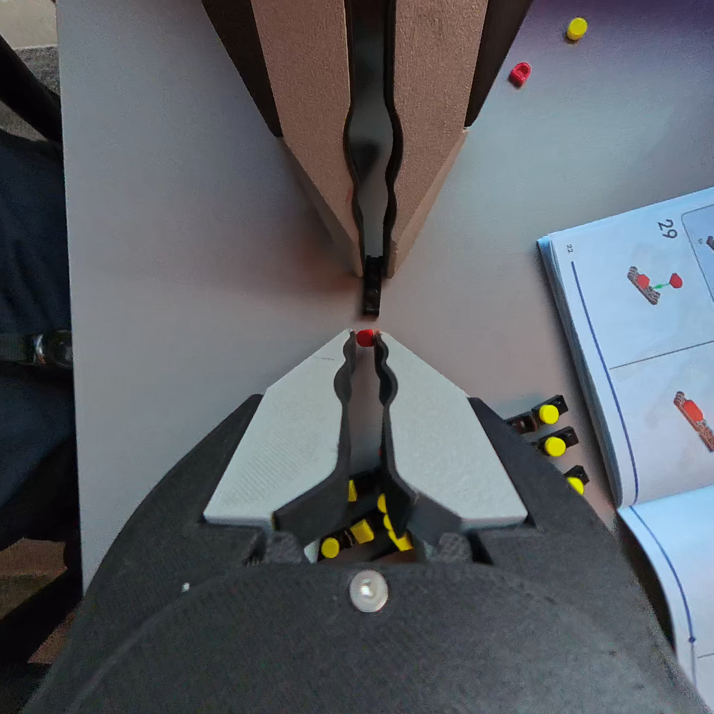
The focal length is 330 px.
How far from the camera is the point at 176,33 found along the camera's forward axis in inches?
6.64

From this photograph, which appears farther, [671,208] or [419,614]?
[671,208]

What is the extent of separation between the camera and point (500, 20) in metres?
0.09

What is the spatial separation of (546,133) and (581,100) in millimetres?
22

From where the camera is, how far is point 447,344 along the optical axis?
0.521ft

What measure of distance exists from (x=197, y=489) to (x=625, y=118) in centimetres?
23.1

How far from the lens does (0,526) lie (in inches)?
8.25

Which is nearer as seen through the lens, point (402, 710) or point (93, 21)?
point (402, 710)

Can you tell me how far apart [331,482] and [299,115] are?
11.0cm

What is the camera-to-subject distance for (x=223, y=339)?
165 mm

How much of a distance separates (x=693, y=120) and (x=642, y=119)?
0.077 ft

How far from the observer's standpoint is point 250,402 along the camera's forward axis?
0.09 m

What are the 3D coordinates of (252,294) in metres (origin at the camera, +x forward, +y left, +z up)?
(0.165, 0.051, 0.031)

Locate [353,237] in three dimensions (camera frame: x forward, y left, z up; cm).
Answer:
(13.4, 0.1, 4.8)

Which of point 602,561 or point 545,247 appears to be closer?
point 602,561

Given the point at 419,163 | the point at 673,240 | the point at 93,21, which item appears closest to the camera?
the point at 419,163

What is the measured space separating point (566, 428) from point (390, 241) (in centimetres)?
11.6

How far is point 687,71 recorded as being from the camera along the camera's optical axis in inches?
6.06

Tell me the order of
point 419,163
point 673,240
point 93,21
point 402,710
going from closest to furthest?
point 402,710, point 419,163, point 673,240, point 93,21

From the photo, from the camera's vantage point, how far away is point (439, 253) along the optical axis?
0.525 feet

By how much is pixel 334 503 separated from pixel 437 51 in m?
0.12

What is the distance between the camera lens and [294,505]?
0.215ft

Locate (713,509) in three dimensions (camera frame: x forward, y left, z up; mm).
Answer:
(143, -162, -70)
